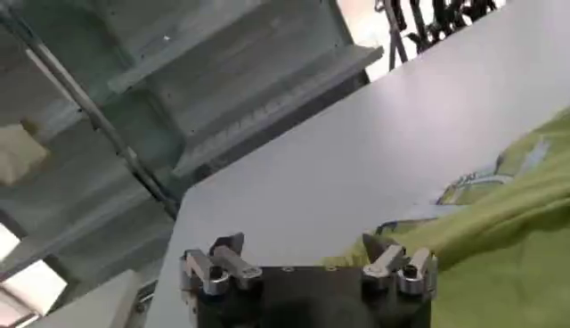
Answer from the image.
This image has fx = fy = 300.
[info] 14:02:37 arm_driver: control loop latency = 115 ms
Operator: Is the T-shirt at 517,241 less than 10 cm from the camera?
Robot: nope
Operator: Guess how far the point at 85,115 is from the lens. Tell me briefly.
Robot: 89.9 cm.
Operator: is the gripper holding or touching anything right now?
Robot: doesn't look like it's holding anything
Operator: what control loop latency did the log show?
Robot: 115 ms
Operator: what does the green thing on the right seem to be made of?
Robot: it seems to be made of soft fabric.
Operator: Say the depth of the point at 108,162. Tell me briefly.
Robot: Looks like 141.8 cm.
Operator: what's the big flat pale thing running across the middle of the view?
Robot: it looks like a plain tabletop.
